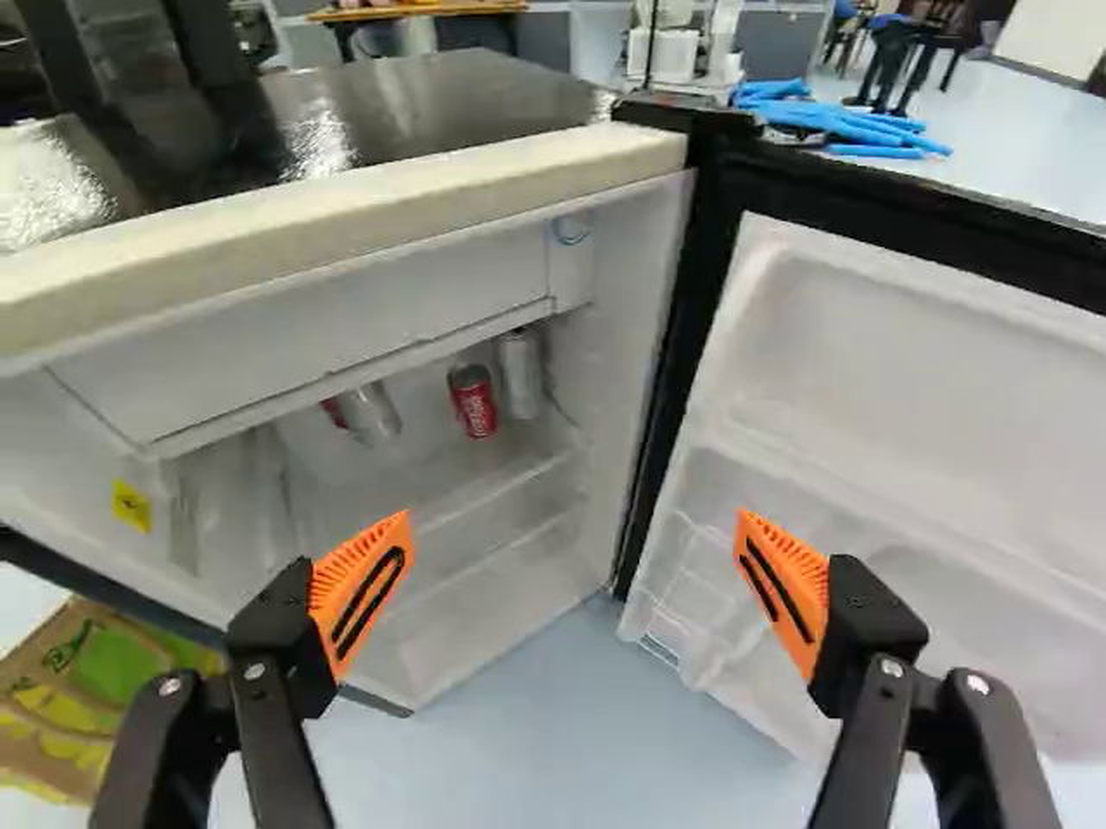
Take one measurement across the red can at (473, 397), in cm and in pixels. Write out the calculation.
True span: about 10.5 cm
Edges: (464, 367), (486, 436)
Span in the image = sqrt((486 - 464)^2 + (436 - 367)^2) = 72 px
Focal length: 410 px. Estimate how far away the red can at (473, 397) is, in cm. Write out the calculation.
Depth = focal length * true span / span in the image = 410 * 10.5 / 72 = 59.8 cm
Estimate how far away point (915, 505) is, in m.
0.294
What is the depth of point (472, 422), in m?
0.580
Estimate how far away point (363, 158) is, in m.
0.215
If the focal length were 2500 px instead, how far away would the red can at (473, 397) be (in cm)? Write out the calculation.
Depth = focal length * true span / span in the image = 2500 * 10.5 / 72 = 364.6 cm
